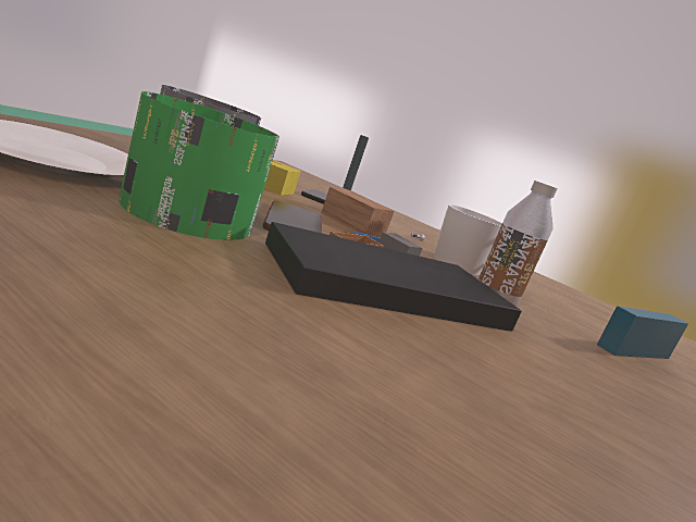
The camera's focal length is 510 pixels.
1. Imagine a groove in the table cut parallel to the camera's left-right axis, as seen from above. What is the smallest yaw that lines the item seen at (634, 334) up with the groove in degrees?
29 deg.
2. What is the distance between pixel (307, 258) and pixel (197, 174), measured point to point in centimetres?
13.3 cm.
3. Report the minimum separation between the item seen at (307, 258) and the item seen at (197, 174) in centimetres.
2.1 cm.
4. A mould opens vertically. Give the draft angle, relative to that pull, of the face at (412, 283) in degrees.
89 deg.
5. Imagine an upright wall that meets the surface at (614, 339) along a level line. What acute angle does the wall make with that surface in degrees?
0 deg.
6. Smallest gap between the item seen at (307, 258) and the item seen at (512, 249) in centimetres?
3.7 cm.
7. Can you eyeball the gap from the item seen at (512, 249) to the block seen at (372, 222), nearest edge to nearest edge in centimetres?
17.6 cm.
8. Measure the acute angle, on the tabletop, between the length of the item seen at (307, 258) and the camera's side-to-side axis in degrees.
21 deg.
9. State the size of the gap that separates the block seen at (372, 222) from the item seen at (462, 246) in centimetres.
7.7 cm.
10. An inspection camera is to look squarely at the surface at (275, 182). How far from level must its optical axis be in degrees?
0 deg.
